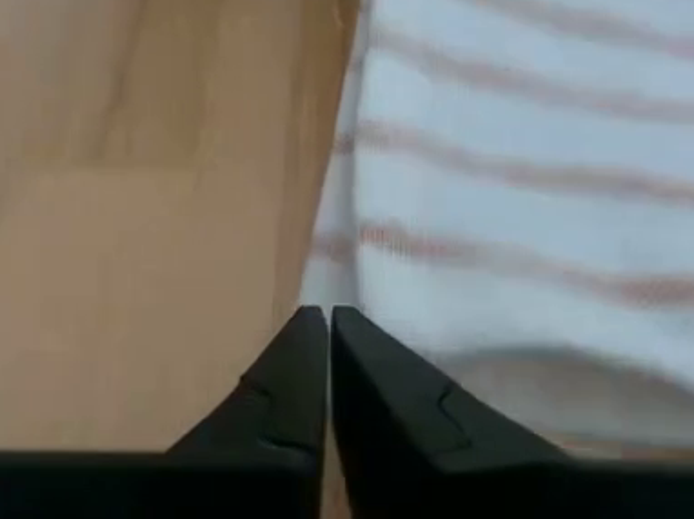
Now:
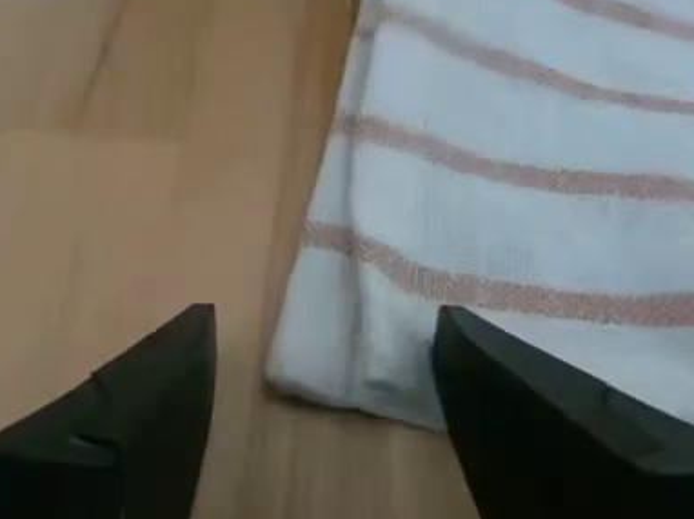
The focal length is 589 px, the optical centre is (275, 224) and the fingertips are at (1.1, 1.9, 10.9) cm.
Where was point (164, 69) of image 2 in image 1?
[175, 102]
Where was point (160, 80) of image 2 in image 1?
[173, 112]
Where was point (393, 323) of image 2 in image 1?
[398, 311]
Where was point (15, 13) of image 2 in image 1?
[33, 57]
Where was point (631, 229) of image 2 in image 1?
[618, 220]
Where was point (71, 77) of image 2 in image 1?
[90, 115]
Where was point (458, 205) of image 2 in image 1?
[455, 204]
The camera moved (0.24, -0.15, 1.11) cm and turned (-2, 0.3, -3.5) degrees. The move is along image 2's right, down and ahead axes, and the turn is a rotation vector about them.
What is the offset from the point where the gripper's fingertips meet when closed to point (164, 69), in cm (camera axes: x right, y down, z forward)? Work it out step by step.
Same point in image 1: (175, 102)
Lens distortion: small
With the camera's turn undone = (175, 102) rotated by (2, -0.3, 3.5) degrees = (179, 74)
Parallax in x = 179 - 164 = 15 px
Pixels from centre = 179 - 275 = -96 px
Depth = (focal length * move right - pixels from centre * move ahead) / parallax = (589 * 0.24 - (-96) * 1.11) / 15 = (141.36 - (-106.56)) / 15 = 247.92 / 15 = 16.5 cm
Right of the camera = (x - centre x) * depth / focal length = (164 - 275) * 16.5 / 589 = -3.1 cm
Down from the camera = (y - centre y) * depth / focal length = (69 - 224) * 16.5 / 589 = -4.3 cm
From the fingertips = (right, down, depth) - fingertips = (-3.1, -4.3, 16.5) - (1.1, 1.9, 10.9) = (-4.2, -6.2, 5.6) cm
If I closed now, would that point be between the fingertips? no
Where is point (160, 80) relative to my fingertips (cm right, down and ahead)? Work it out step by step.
Same point in image 1: (173, 112)
Lens distortion: small
With the camera's turn undone = (173, 112) rotated by (2, -0.3, 3.5) degrees = (177, 84)
Parallax in x = 177 - 160 = 17 px
Pixels from centre = 177 - 275 = -98 px
Depth = (focal length * move right - pixels from centre * move ahead) / parallax = (589 * 0.24 - (-98) * 1.11) / 17 = (141.36 - (-108.78)) / 17 = 250.14 / 17 = 14.7 cm
Right of the camera = (x - centre x) * depth / focal length = (160 - 275) * 14.7 / 589 = -2.9 cm
Down from the camera = (y - centre y) * depth / focal length = (80 - 224) * 14.7 / 589 = -3.6 cm
From the fingertips = (right, down, depth) - fingertips = (-2.9, -3.6, 14.7) - (1.1, 1.9, 10.9) = (-4.0, -5.5, 3.8) cm
If I closed now, would that point be between the fingertips? no
